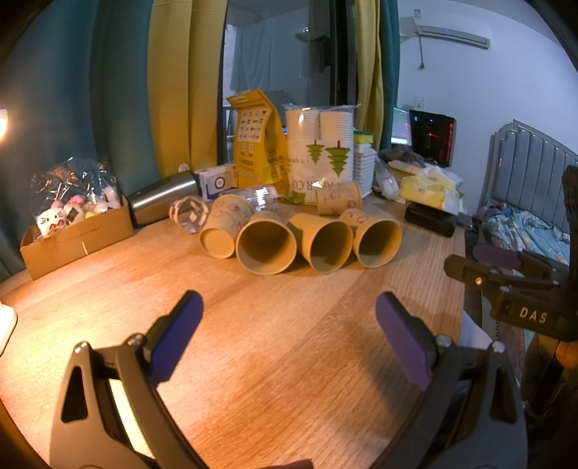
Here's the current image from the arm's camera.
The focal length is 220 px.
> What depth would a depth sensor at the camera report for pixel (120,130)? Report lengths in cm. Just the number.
30.8
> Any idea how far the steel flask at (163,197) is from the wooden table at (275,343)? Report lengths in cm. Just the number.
36.2
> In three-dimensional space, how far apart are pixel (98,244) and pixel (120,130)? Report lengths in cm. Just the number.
22.3
